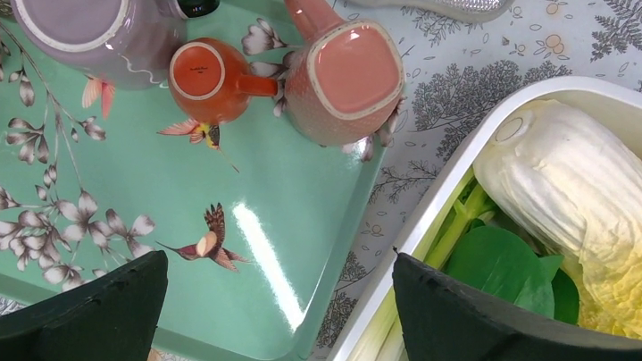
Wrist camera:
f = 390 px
### To grab the pink square mug at pixel (346, 78), do I steer left or right? Answer in JSON.
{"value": "right"}

### Does aligning the hand with the orange mug at pixel (211, 75) involve moving right? Answer in JSON.
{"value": false}

### my fingertips and the green tray at pixel (197, 288), less than 30 cm apart? Answer in JSON.
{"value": true}

